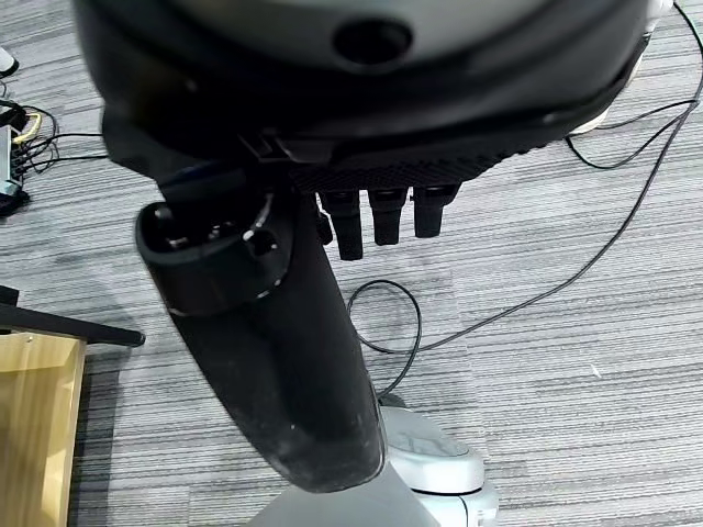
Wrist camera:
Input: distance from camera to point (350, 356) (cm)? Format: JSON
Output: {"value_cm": 8.9}
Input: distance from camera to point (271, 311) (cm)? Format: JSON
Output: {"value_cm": 6.8}
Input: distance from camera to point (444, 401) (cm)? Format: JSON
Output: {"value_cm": 51.5}
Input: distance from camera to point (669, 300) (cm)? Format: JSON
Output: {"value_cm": 51.6}
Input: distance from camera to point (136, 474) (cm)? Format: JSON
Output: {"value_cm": 55.8}
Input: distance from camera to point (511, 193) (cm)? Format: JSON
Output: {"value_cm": 60.8}
